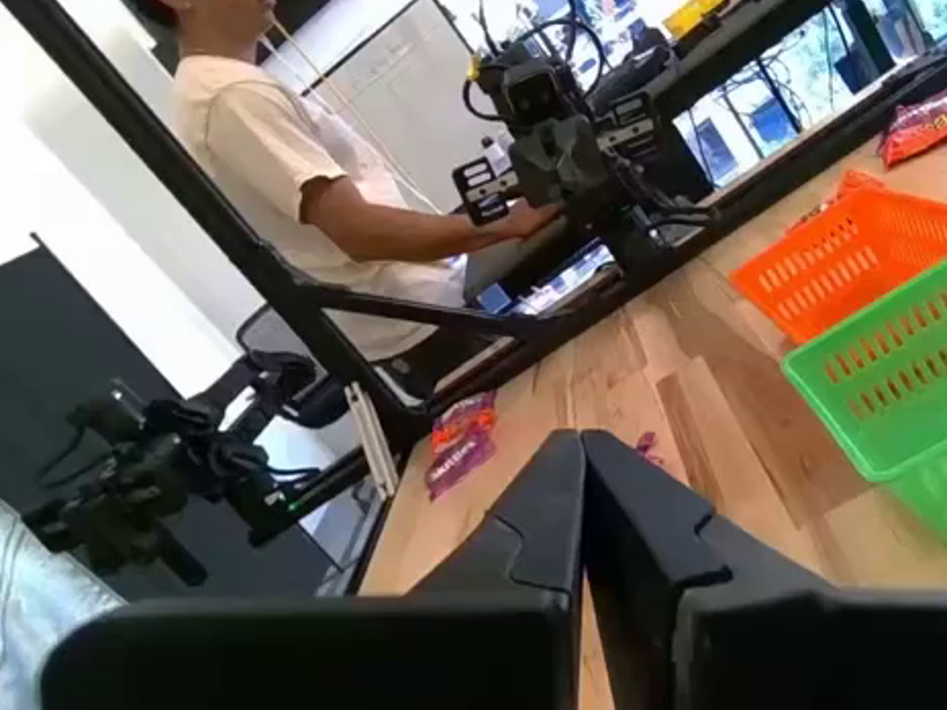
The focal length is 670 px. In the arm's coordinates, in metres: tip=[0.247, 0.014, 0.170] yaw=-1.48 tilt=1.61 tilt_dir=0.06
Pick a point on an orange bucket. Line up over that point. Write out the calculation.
Orange bucket: pixel (884, 233)
Spot straight below the gripper: below the picture
Gap right in the picture ≈ 0.179 m
Gap up in the picture ≈ 0.353 m
Picture right, in the arm's axes = (cos(yaw), sin(yaw)) = (cos(-1.48), sin(-1.48)) = (0.091, -0.996)
Picture up, in the arm's axes = (-sin(yaw), cos(yaw)) = (0.996, 0.091)
Move = gap right × picture right + gap up × picture up = 0.179 × (0.091, -0.996) + 0.353 × (0.996, 0.091) = (0.368, -0.146) m
New position = tip + move = (0.247, 0.014) + (0.368, -0.146) = (0.615, -0.132) m
Distance to move = √(0.368² + (-0.146)²) = 0.396 m
Lined up before the move (within 0.02 m)? 0.396 ≥ 0.02, so no
